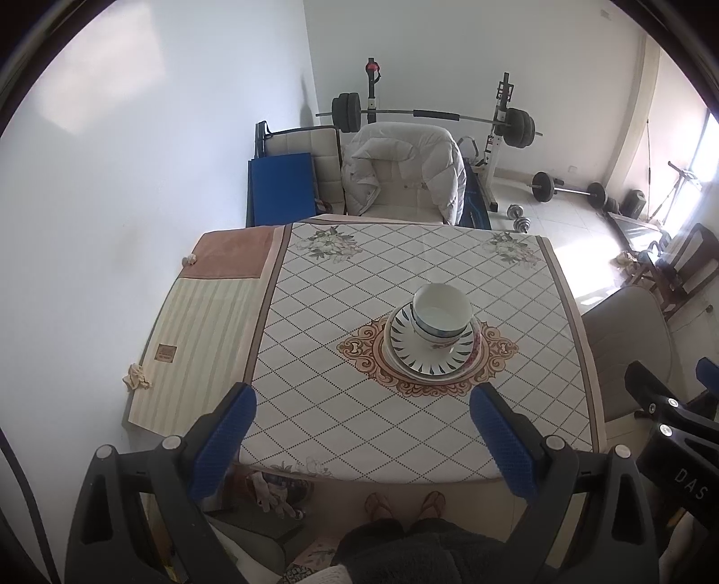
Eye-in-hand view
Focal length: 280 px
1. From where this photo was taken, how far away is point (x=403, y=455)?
About 46.8 cm
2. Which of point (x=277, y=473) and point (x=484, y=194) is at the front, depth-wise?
Point (x=277, y=473)
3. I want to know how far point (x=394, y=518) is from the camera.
About 91.6 cm
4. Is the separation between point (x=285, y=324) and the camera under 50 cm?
Nope
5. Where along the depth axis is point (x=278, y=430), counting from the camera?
About 50.6 cm
